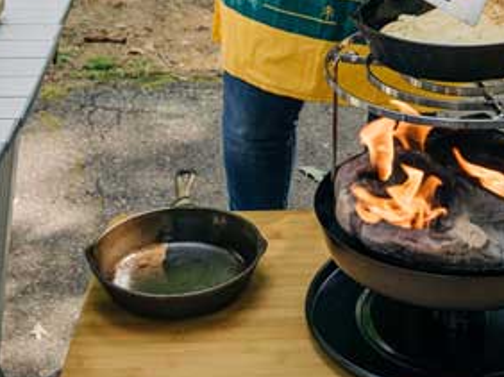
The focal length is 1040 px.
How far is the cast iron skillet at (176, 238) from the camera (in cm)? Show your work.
Edges: (116, 305), (237, 212)
True size ~ 30.0 cm
Size in pixels = sqrt((237 - 116)**2 + (305 - 212)**2) = 153 px
Distance = focal length * true size / size in pixels = 1040 * 30.0 / 153 = 203.9 cm
